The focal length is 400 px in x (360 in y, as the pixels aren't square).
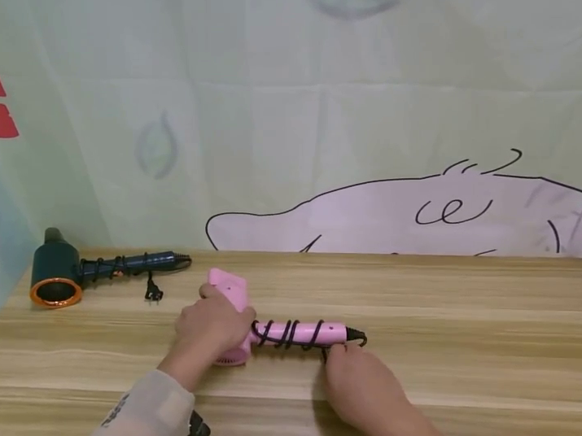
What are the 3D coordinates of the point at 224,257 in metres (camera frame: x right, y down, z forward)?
(-0.121, 0.080, 0.707)

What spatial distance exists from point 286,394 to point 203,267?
0.905 feet

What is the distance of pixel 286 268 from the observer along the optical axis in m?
0.688

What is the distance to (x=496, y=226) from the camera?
29.24 inches

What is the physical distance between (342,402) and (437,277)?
1.152ft

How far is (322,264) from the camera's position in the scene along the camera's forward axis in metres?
0.714

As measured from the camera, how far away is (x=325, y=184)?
2.113 feet

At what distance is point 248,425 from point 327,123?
0.456 meters

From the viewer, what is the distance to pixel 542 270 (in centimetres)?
75.4

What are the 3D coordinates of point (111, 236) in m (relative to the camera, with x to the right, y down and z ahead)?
(-0.325, 0.036, 0.682)

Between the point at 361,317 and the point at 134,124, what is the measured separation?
1.536 feet

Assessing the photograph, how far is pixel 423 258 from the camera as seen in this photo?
2.501 feet

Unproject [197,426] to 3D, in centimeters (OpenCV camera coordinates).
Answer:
(-9.7, 24.5, 39.7)

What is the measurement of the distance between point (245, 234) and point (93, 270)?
26.8cm

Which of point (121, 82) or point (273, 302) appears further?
point (273, 302)

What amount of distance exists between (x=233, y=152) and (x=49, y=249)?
0.359 m

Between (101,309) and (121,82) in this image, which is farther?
(101,309)

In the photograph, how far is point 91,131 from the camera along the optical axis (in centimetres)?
55.3

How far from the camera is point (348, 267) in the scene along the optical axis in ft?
2.349

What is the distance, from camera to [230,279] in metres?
0.607
